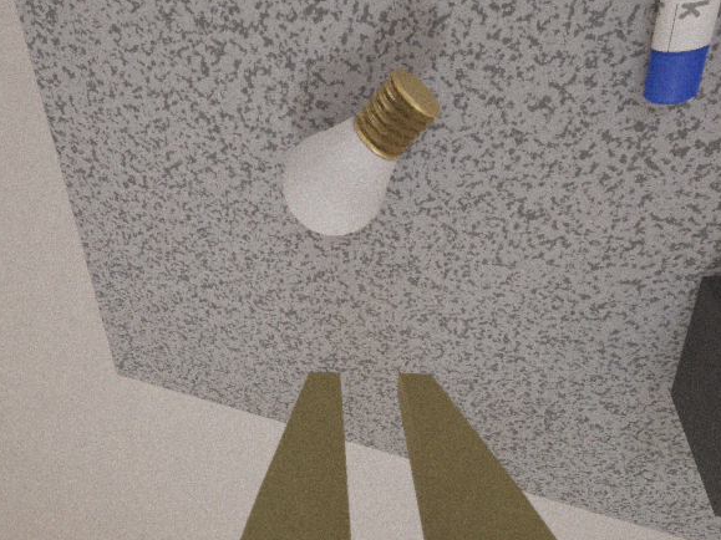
Question: How far back from the lens is the bulb, in cm?
Answer: 12.8

Question: Side offset from my fingertips to the spot at (303,23), in cm?
Answer: left by 1.5

Question: I need to center on the spot at (719,139). Shift left or right?
Answer: right

Question: Along the approach direction, how far must the gripper still advance to reach the spot at (719,139), in cm?
Answer: 5.4

Question: Which way is the spot at (460,189), left or right of the gripper jaws?
Answer: right

Question: Relative to the gripper's current aim, how far over and up or down is the bulb, in cm?
Answer: left by 0.1, then up by 3.5

Question: The spot at (303,23) - up or down from the tool axis in the wrist image?
Answer: up

